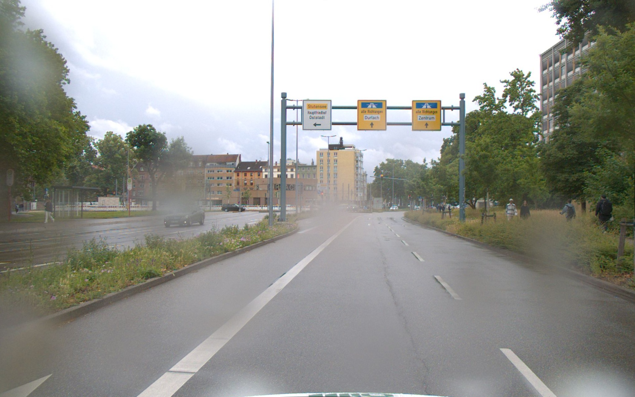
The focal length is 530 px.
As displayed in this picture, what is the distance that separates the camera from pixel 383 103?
31864 millimetres

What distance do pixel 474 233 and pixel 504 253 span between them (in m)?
8.15

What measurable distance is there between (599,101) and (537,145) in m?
35.8

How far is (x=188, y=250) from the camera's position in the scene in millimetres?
11302

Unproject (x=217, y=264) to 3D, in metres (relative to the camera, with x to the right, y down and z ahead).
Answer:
(-2.36, 1.48, 11.99)

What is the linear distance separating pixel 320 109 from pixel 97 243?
22.6 meters

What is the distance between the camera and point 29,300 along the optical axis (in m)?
6.59

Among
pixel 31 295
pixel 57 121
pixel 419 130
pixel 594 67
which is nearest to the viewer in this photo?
pixel 31 295

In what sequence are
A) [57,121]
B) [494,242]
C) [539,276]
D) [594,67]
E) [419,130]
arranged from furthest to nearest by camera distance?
[57,121] → [419,130] → [494,242] → [539,276] → [594,67]

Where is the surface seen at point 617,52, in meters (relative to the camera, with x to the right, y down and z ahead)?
(6.13, -2.83, 11.09)

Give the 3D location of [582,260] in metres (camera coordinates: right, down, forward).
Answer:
(5.95, 1.42, 12.24)

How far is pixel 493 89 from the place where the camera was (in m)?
60.0

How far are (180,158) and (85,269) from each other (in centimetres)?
6528

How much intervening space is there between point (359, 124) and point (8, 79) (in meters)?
19.5

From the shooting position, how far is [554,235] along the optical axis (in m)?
14.4

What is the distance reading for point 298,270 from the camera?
11589 millimetres

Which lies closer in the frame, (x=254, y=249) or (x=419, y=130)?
(x=254, y=249)

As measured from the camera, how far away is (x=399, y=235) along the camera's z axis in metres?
26.6

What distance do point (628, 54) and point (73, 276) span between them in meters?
11.1

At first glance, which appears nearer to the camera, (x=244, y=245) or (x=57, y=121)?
(x=244, y=245)

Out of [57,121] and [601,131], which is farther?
[57,121]

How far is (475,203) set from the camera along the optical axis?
3072 inches

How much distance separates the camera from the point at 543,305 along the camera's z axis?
8122 mm
